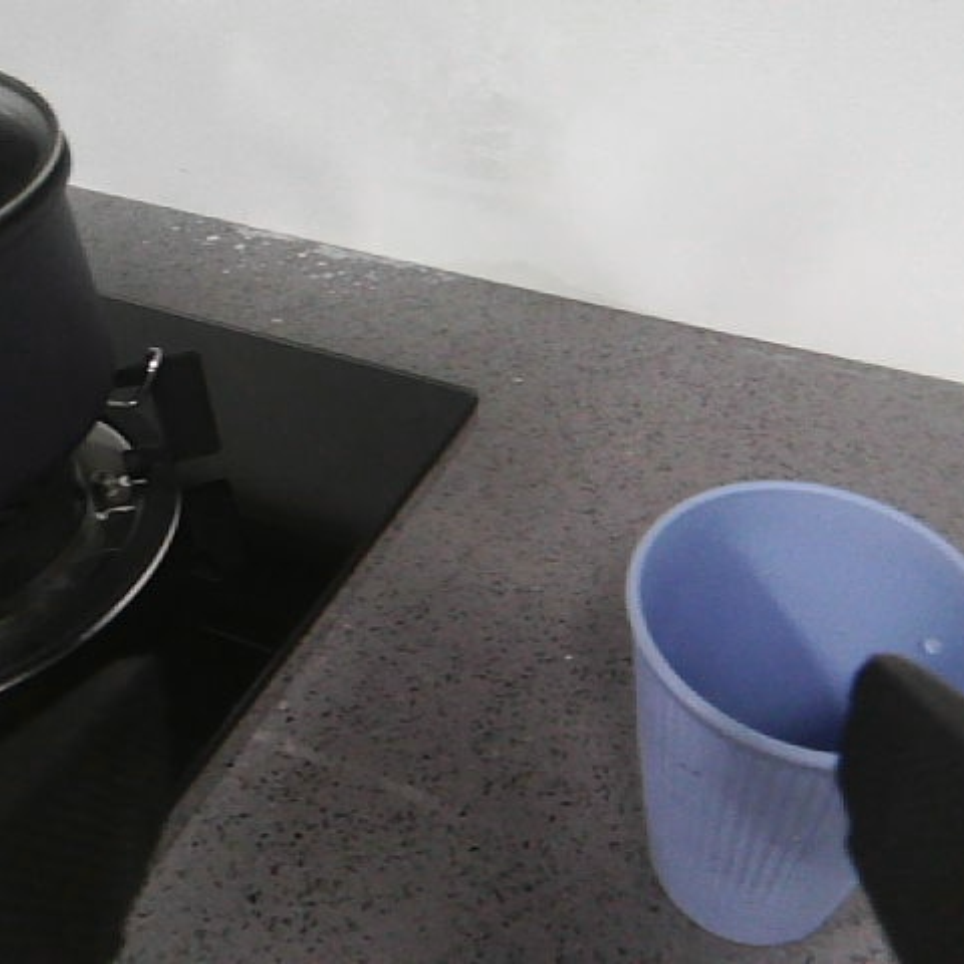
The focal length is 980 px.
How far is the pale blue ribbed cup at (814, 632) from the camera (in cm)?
25.6
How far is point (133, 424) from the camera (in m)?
0.403
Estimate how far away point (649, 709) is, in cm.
22.1
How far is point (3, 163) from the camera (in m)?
0.308
